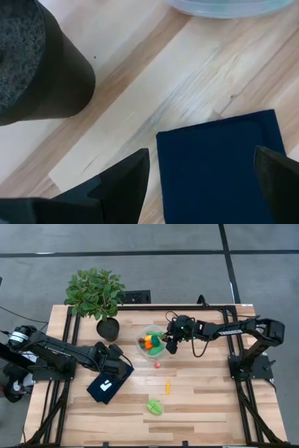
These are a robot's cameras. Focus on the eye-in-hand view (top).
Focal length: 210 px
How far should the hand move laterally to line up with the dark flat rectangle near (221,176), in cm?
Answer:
right: 2.9
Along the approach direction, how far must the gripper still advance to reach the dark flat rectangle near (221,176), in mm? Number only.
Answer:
79
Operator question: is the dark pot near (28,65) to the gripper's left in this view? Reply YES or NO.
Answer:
YES.
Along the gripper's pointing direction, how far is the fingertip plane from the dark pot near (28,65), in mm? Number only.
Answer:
80
